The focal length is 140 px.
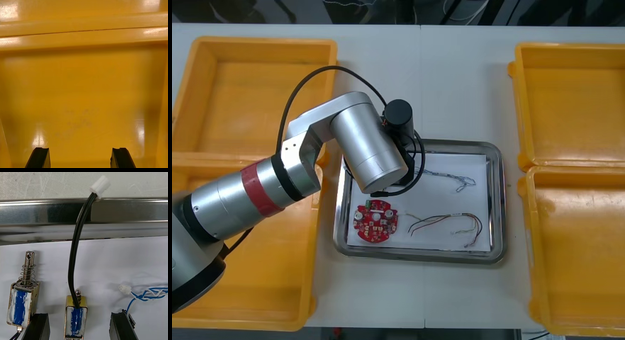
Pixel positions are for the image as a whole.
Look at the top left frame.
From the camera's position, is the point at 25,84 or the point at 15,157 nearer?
the point at 25,84

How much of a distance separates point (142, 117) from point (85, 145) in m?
0.122

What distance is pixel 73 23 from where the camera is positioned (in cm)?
15.3

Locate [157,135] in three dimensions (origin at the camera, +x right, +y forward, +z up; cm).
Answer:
(14.4, 26.9, -10.1)

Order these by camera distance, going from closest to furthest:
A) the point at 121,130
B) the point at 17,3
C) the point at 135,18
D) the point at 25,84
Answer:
the point at 135,18, the point at 17,3, the point at 25,84, the point at 121,130

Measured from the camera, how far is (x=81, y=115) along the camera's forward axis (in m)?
0.255

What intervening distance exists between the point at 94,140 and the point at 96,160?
4.7 centimetres

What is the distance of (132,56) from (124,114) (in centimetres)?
10.5

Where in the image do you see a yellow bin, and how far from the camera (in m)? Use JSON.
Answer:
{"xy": [84, 78], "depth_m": 0.236}

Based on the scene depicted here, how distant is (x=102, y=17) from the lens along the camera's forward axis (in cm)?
15.3

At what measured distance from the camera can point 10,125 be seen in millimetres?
259

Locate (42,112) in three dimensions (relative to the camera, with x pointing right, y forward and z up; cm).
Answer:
(-7.7, 25.2, -5.3)

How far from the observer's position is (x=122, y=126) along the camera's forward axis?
0.861 ft

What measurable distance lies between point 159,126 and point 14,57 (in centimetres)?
29.0

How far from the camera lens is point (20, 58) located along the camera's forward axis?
0.226m

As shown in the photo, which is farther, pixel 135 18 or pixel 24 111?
pixel 24 111

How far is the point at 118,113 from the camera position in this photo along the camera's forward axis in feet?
0.836

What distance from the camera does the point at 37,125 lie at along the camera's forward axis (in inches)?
10.22
